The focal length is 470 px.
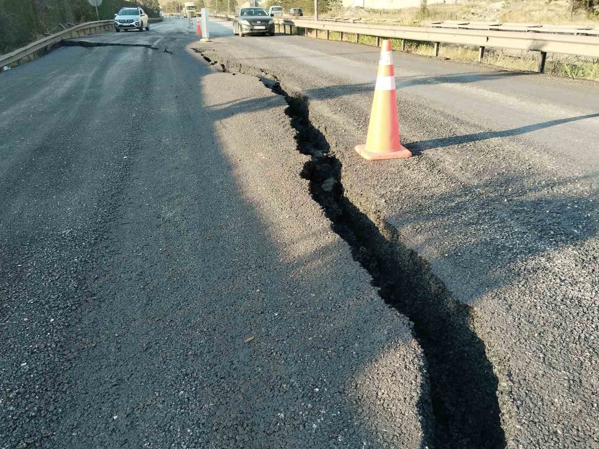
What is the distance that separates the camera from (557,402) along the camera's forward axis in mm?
1759

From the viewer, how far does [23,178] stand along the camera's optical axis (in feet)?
14.4

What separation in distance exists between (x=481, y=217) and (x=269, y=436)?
2174 mm

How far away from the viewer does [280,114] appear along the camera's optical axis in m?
6.17

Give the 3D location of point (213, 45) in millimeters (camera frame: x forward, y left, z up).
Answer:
(17502, 3215, 6732)

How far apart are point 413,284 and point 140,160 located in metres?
3.21

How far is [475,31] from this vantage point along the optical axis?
1086 centimetres

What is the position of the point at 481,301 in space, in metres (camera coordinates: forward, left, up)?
(2.35, -0.91, -0.39)

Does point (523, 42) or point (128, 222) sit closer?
point (128, 222)

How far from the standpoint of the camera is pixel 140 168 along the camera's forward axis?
4533 millimetres

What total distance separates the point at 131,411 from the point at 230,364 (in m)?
0.42

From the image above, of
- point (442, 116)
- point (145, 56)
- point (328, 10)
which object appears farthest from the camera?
point (328, 10)

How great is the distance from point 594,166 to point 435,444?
10.8 feet

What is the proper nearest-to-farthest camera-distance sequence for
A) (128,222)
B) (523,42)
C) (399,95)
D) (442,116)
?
1. (128,222)
2. (442,116)
3. (399,95)
4. (523,42)

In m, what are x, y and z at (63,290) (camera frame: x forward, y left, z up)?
(2.62, 1.32, -0.37)

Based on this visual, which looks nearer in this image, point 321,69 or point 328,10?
point 321,69

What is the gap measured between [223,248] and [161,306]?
0.65 metres

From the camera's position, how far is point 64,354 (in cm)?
214

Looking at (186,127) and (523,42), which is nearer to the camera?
(186,127)

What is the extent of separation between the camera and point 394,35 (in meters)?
14.0

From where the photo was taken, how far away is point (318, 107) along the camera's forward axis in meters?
6.41

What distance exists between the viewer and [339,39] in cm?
2002

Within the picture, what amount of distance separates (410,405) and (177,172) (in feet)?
10.6
